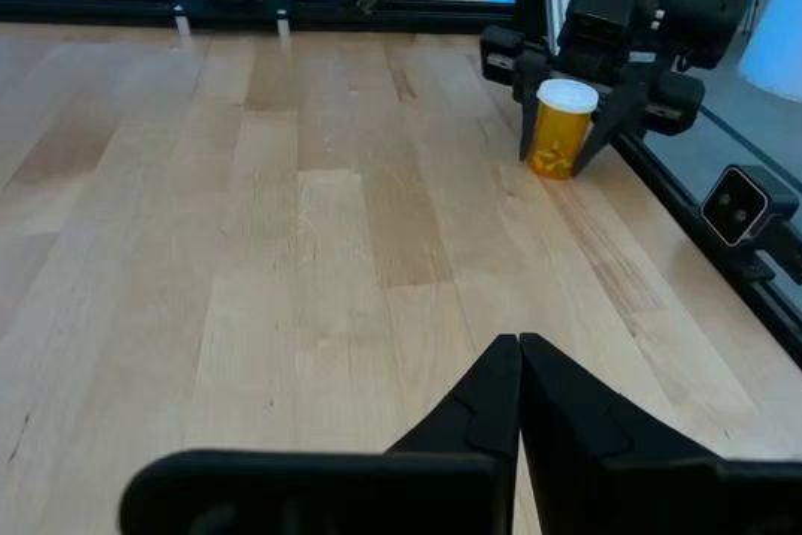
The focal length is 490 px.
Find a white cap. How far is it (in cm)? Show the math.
Location: (571, 96)
Opposite edges: (538, 96), (598, 96)
Size in the image = 598 - 538 = 60 px
Real size ~ 4.5 cm
Distance = focal length * real size / size in the image = 490 * 4.5 / 60 = 36.8 cm
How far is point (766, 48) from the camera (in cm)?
288.0
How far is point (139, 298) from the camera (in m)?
0.27
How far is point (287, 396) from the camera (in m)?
0.23
